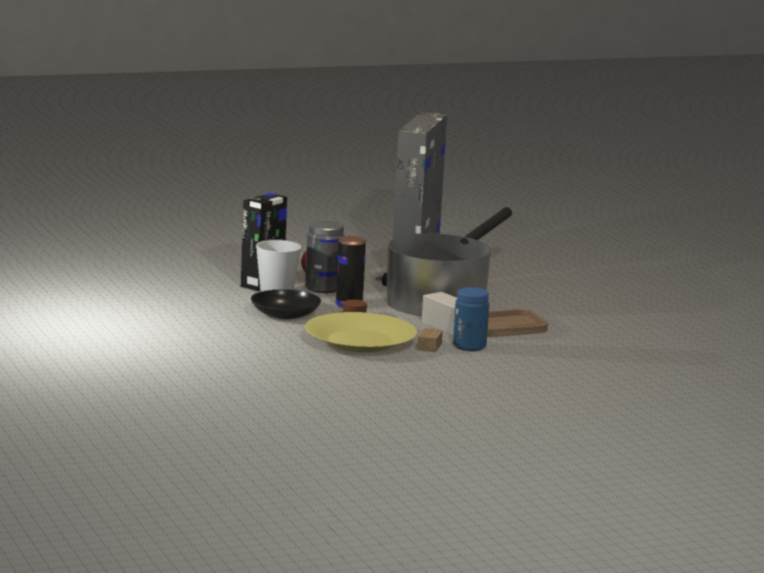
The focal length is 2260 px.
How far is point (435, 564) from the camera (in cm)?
319.6
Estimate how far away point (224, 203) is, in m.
5.089
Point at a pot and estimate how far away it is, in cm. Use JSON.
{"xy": [437, 265], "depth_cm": 430.0}
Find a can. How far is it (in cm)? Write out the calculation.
Pixel: (350, 269)
Edge pixels: (349, 299), (352, 236)
Size in the image = √((352 − 349)² + (299 − 236)²) = 63 px
Real size ≈ 12.2 cm
Distance = focal length × real size ÷ size in the image = 2260 × 12.2 ÷ 63 = 437.7 cm
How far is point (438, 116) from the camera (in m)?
4.586
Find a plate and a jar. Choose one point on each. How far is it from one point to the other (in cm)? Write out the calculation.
Plate: at (360, 330), depth ≈ 421.7 cm
Jar: at (322, 256), depth ≈ 442.6 cm
Offset across the image ≈ 16.1 cm
Depth offset = 442.6 − 421.7 = 20.9 cm
Distance = √(offset across the image² + depth offset²) = √(16.1² + 20.9²) = 26.4 cm
